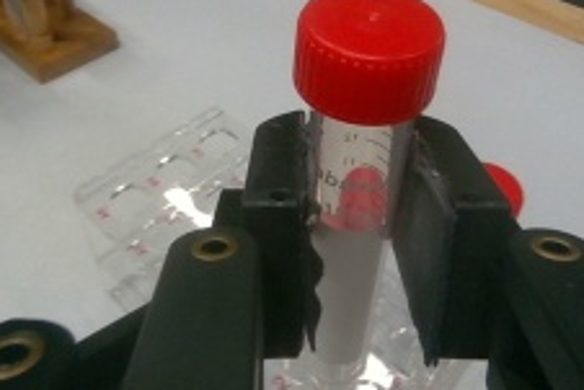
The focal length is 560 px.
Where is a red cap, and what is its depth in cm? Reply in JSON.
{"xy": [370, 34], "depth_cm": 7.0}
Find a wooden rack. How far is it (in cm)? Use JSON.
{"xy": [81, 37], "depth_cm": 41.8}
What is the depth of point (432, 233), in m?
0.079
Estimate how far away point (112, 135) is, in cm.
35.9
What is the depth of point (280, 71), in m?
0.414
